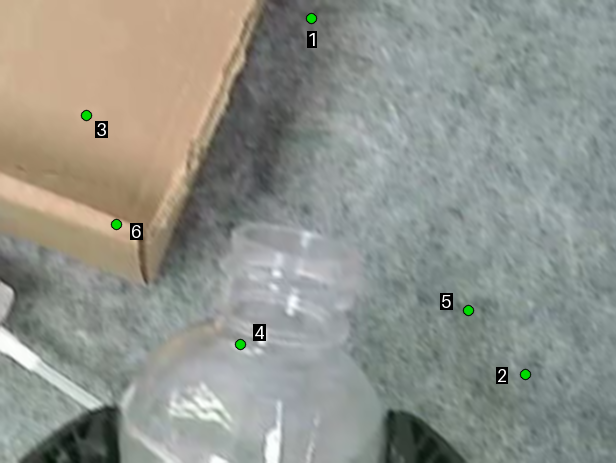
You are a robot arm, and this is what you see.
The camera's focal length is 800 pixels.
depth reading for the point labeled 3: 220 millimeters.
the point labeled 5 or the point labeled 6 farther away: The point labeled 5.
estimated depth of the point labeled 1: 235 millimeters.
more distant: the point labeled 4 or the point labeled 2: The point labeled 2.
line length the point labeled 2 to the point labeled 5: 23 millimeters.
